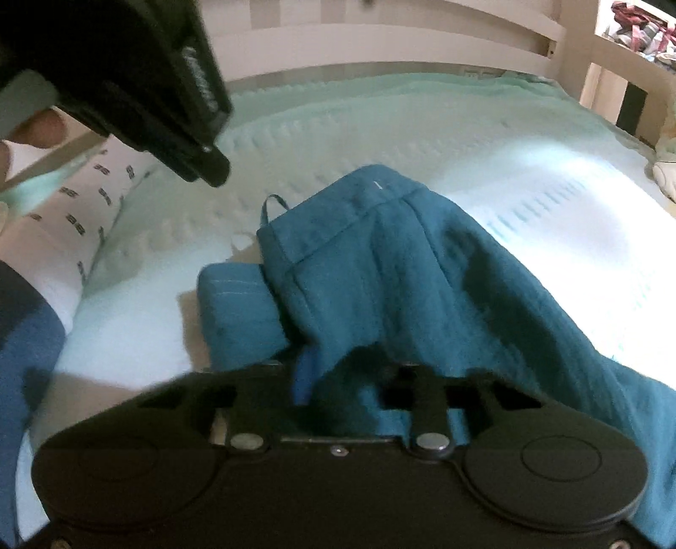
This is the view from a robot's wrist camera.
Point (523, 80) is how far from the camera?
Looks like 63.4 cm.
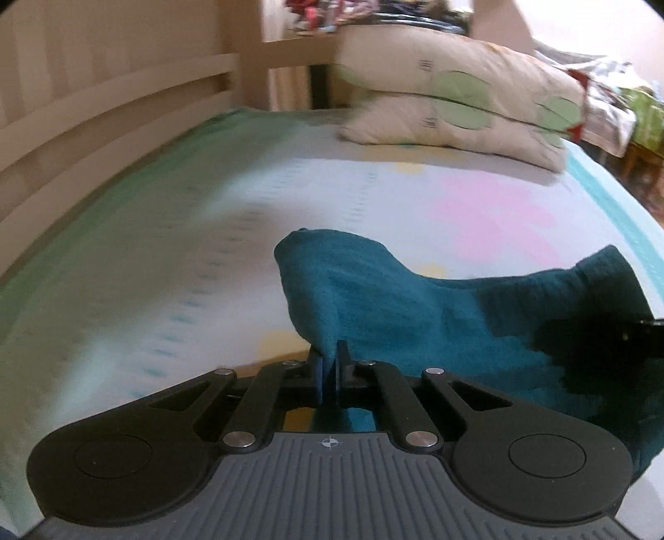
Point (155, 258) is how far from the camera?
Looks like 39.7 cm.
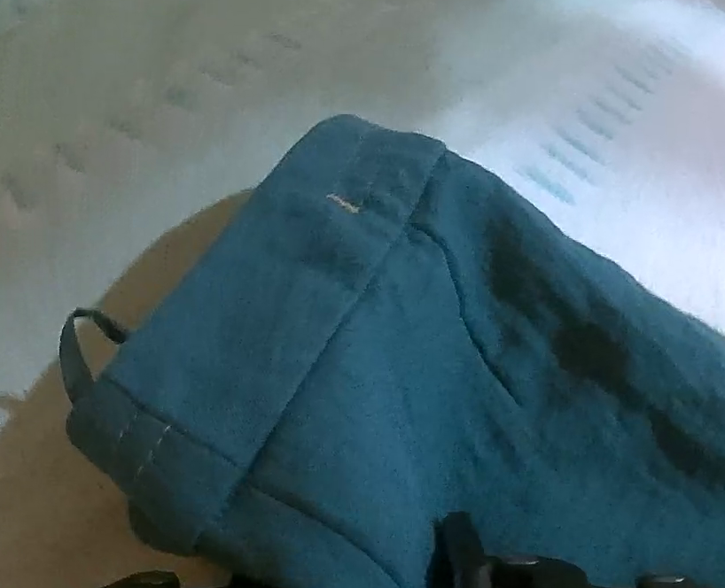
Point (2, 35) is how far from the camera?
Looks like 28.1 cm.
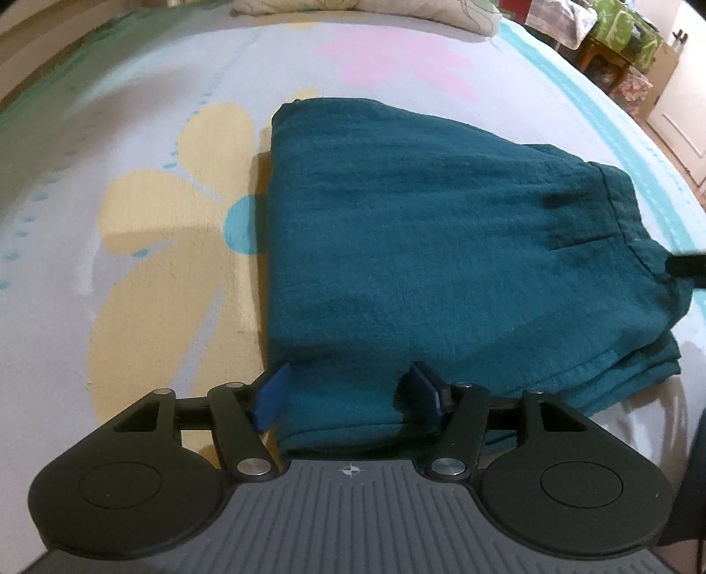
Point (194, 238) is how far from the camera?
Looks like 18.6 cm.
